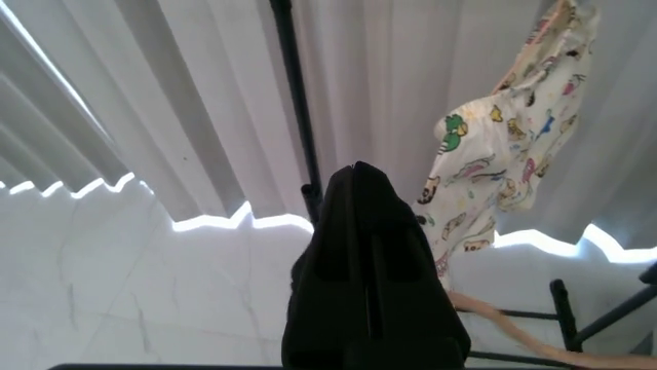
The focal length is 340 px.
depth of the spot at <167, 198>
approximately 57.1 in
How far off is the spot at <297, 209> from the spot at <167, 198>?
approximately 22.0 in
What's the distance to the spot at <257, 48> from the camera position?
approximately 36.9 in
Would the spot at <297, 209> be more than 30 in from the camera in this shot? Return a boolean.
true
